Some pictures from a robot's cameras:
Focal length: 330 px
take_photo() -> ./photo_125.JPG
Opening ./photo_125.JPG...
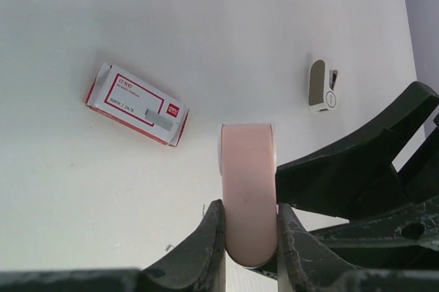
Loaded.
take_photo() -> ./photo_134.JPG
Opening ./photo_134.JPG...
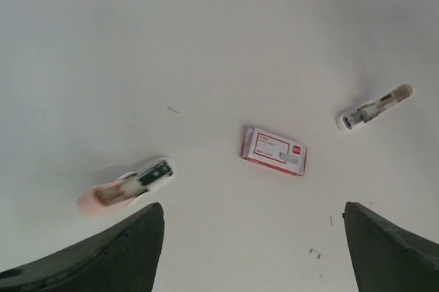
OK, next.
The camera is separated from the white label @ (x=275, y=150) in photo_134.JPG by 390mm.
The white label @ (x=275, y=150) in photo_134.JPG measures 42mm across.
